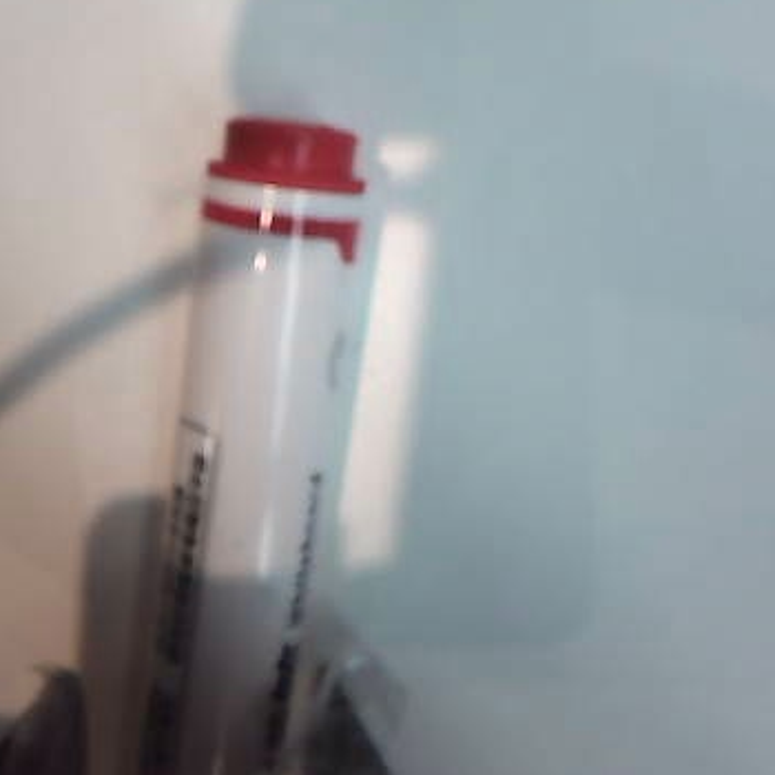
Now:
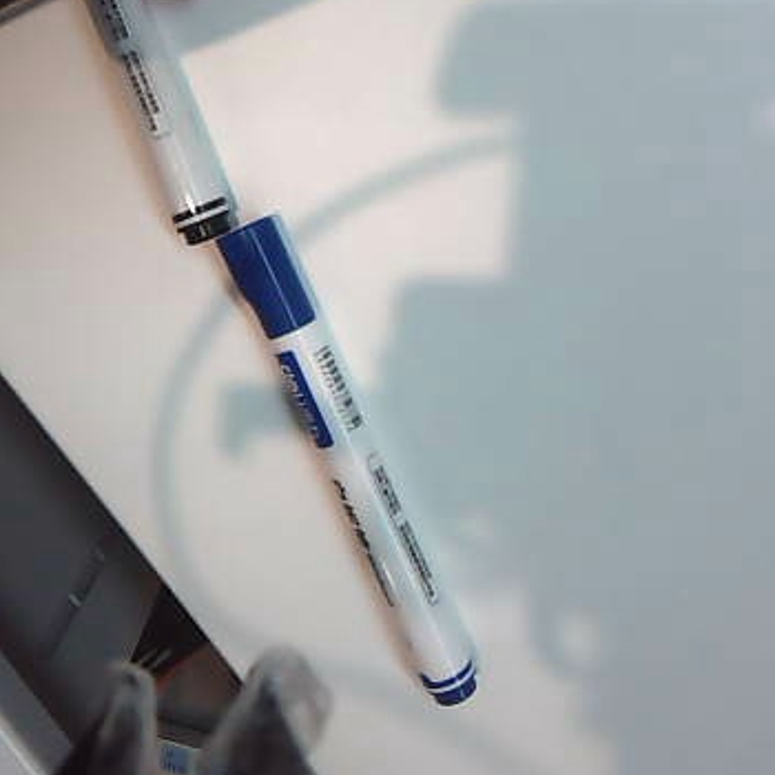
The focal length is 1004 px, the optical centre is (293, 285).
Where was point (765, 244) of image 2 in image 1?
out of view
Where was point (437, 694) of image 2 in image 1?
out of view
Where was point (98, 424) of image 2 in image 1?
out of view
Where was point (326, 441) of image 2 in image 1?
out of view
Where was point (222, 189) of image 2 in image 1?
out of view
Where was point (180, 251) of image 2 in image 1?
out of view
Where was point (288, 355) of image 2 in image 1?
out of view
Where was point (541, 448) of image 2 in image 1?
out of view
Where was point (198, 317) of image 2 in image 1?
out of view
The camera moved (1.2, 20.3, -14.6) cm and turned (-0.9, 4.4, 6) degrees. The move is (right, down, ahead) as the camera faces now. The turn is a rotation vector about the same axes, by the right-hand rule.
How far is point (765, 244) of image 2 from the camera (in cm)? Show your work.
Match in image 1: out of view, so can't triangulate
Depth ≈ 26.1 cm
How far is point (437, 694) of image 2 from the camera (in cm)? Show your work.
Match in image 1: out of view, so can't triangulate
Depth ≈ 28.7 cm
